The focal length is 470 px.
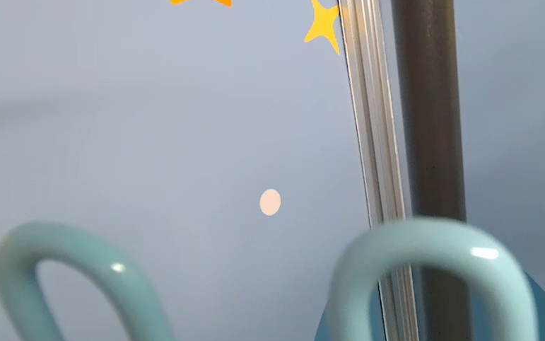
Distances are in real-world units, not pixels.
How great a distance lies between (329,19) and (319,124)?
0.330ft

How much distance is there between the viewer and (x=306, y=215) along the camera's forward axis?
0.493 metres

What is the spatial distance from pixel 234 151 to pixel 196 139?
0.120 feet

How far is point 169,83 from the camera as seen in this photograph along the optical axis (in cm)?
39.5

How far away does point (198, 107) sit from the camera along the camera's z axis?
1.352 ft

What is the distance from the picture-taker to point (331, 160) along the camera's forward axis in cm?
51.7

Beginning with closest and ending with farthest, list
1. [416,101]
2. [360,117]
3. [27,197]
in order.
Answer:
[416,101]
[27,197]
[360,117]

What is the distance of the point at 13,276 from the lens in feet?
0.320

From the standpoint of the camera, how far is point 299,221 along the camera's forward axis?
488 millimetres

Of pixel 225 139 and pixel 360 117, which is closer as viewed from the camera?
pixel 225 139

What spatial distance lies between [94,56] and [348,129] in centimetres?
26.1

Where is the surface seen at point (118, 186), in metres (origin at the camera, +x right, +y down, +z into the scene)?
(-0.099, 0.013, 0.370)

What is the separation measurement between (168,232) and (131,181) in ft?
0.149

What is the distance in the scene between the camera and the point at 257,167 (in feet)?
1.480

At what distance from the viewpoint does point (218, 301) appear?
0.428 m

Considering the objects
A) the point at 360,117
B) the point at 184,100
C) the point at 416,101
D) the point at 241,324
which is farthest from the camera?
the point at 360,117

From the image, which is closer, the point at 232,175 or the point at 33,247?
the point at 33,247

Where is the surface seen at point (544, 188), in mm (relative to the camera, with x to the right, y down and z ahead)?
(268, 15, 423)

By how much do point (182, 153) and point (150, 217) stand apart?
0.052 metres

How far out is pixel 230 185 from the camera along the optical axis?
43.2 centimetres

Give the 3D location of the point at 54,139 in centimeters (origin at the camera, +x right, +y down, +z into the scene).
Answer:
(-12.5, -1.4, 34.2)

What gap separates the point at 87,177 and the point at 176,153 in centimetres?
6.6

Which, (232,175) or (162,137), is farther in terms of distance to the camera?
(232,175)
